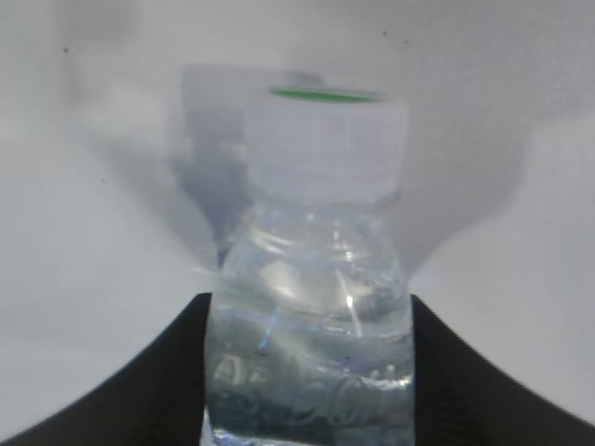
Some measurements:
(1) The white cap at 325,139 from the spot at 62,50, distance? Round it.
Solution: 0.07m
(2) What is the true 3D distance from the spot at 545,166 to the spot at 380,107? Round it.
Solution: 0.05m
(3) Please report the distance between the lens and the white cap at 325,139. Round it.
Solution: 0.12m
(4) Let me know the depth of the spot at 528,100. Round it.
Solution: 0.12m
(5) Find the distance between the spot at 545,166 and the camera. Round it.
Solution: 0.12m
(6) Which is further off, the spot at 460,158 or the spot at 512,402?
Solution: The spot at 460,158
